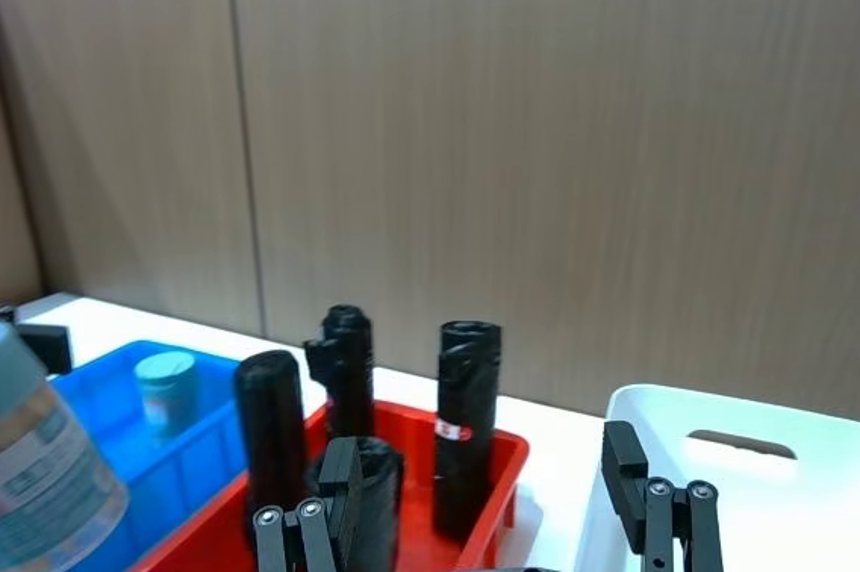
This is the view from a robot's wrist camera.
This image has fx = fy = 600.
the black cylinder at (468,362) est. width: 0.041 m.
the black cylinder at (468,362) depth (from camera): 0.414 m.
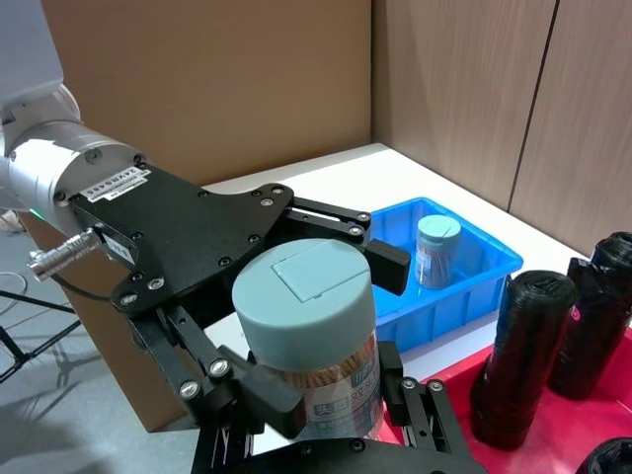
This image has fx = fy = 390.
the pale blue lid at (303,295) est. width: 0.044 m.
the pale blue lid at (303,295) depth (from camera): 0.125 m.
